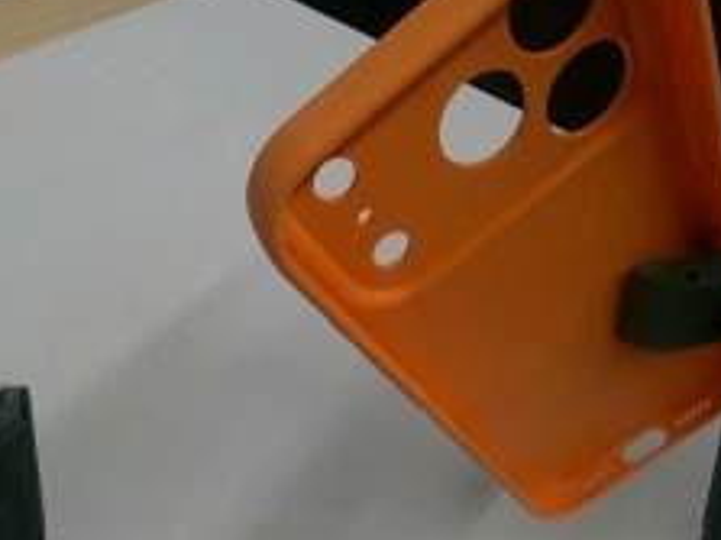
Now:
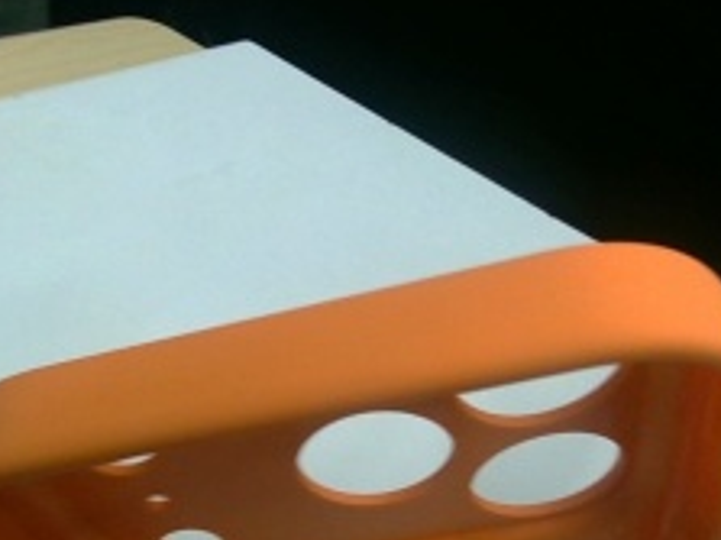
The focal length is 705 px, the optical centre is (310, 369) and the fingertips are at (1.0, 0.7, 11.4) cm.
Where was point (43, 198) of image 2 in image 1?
[73, 149]
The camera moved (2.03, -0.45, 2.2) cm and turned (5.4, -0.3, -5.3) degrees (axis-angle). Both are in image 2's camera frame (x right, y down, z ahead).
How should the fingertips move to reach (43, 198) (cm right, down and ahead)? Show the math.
In image 1: (73, 149)
Lens distortion: small
Without the rotation = (73, 149) rotated by (-5.4, 0.3, 5.3) degrees = (101, 200)
Parallax in x = 101 - 43 = 58 px
Pixels from centre = 101 - 310 = -209 px
Depth = (focal length * move right - pixels from centre * move ahead) / parallax = (705 * 2.03 - (-209) * 2.2) / 58 = (1431.15 - (-459.8)) / 58 = 1890.95 / 58 = 32.6 cm
Right of the camera = (x - centre x) * depth / focal length = (43 - 310) * 32.6 / 705 = -12.3 cm
Down from the camera = (y - centre y) * depth / focal length = (198 - 369) * 32.6 / 705 = -7.9 cm
Offset = (right, down, depth) - fingertips = (-12.3, -7.9, 32.6) - (1.0, 0.7, 11.4) = (-13.3, -8.6, 21.2) cm
Is that point where the fingertips would close? no
